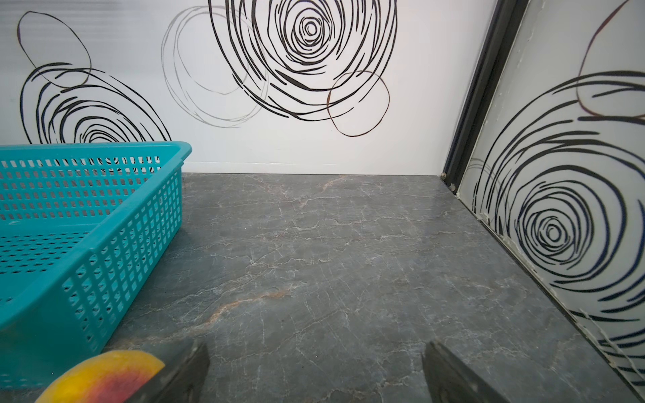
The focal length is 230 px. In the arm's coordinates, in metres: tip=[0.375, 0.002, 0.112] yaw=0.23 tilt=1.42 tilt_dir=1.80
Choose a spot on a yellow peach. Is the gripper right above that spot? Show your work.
Yellow peach: at (104, 377)
Where the gripper would land: below the picture
Gap right in the picture ~ -0.113 m
Gap up in the picture ~ -0.002 m
Picture right, in the arm's axes = (cos(yaw), sin(yaw)) = (cos(0.23), sin(0.23)) = (0.974, 0.228)
Picture up, in the arm's axes = (-sin(yaw), cos(yaw)) = (-0.228, 0.974)
Move = gap right * picture right + gap up * picture up = -0.113 * (0.974, 0.228) + (-0.002) * (-0.228, 0.974) = (-0.110, -0.028) m
New position = tip + move = (0.375, 0.002) + (-0.110, -0.028) = (0.265, -0.026) m
Length of the move = sqrt((-0.110)**2 + (-0.028)**2) = 0.114 m
Lined up (within 0.02 m)? 0.114 >= 0.02, so no
